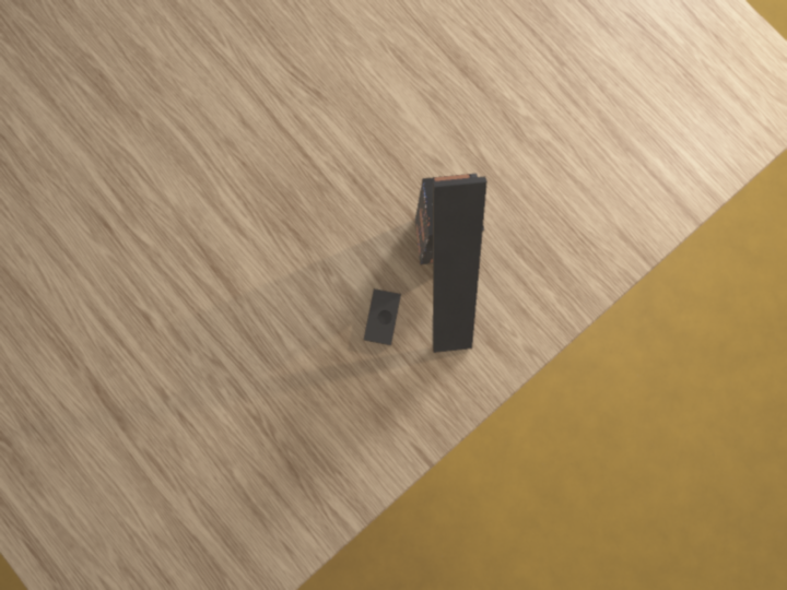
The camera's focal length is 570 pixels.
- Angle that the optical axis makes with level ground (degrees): 82°
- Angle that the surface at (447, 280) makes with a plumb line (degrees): 34°
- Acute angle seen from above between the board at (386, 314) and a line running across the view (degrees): 79°
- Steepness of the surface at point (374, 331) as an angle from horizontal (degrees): 0°
